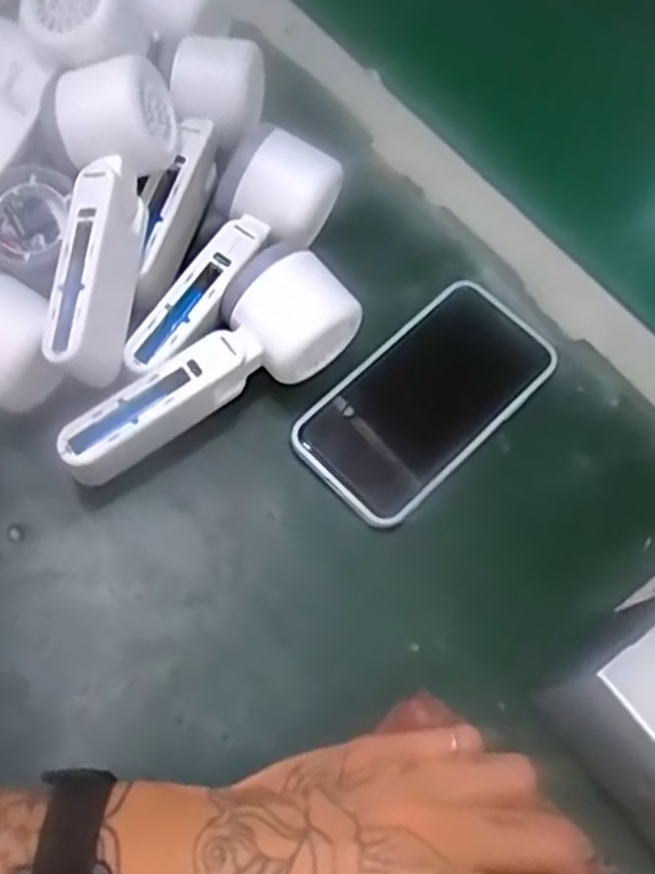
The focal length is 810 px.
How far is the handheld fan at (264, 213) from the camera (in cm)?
43.6
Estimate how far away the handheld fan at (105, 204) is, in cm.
40.4
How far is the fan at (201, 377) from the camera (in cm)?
41.0
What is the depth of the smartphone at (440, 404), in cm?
43.7
